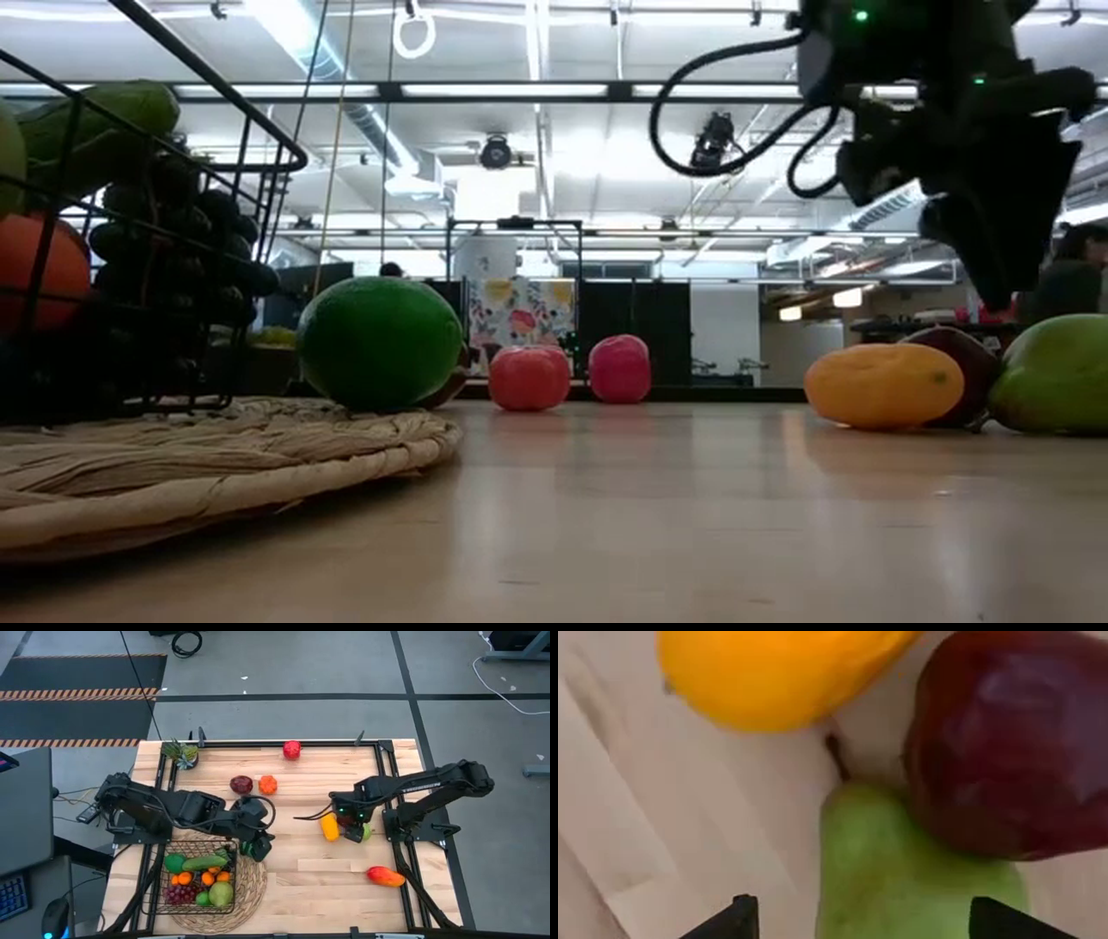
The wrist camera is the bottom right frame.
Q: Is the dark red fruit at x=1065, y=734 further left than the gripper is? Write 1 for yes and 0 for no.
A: 0
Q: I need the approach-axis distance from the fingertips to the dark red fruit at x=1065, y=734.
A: About 14 millimeters.
